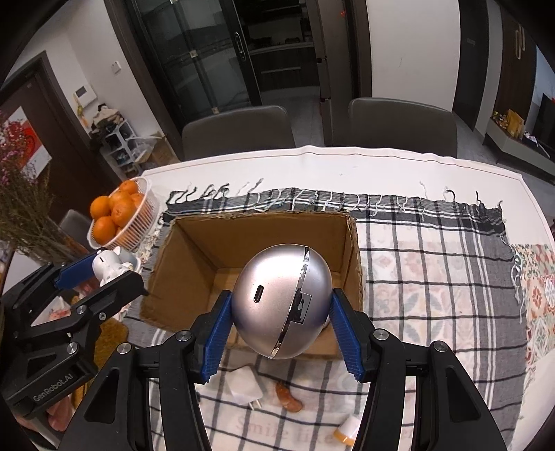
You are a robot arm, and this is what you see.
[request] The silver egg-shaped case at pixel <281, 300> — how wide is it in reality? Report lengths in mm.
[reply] 51 mm
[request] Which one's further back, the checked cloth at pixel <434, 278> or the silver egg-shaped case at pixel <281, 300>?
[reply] the checked cloth
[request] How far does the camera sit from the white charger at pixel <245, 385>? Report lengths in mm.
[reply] 250 mm
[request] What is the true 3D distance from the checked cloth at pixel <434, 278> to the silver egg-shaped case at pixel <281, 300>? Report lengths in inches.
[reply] 13.2 in
